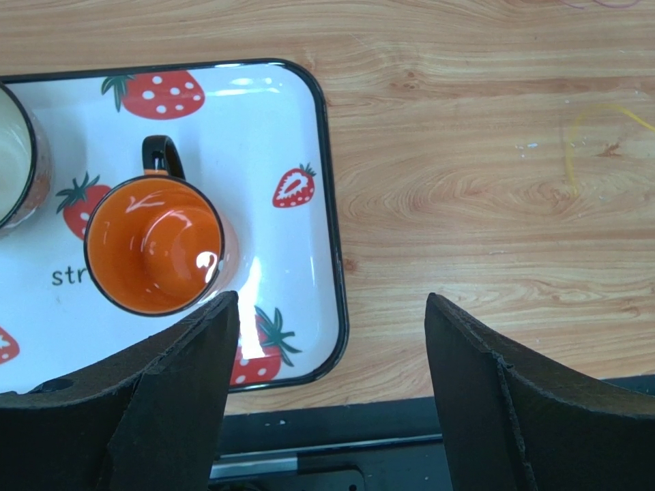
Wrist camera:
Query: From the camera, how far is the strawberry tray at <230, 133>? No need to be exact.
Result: Depth: 37 cm.
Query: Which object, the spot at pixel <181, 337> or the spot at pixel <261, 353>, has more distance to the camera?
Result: I think the spot at pixel <261, 353>.
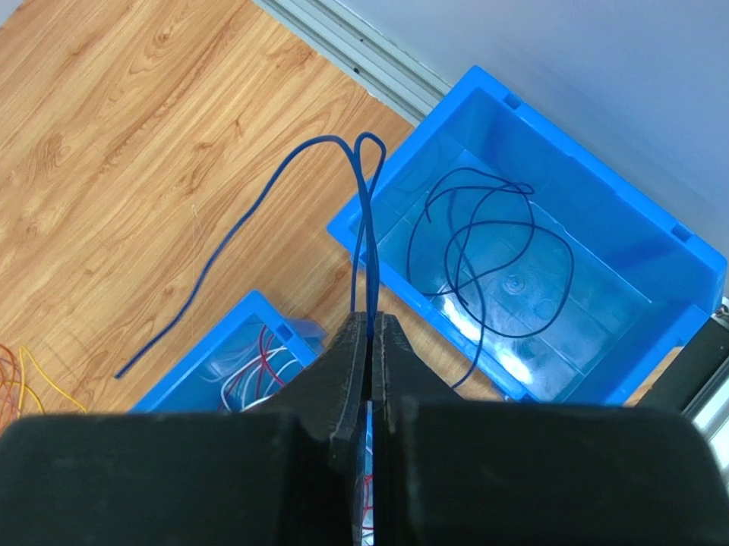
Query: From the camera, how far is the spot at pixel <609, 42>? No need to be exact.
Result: Depth: 29 cm.
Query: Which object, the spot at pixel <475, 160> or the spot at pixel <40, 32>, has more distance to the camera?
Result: I think the spot at pixel <40, 32>.
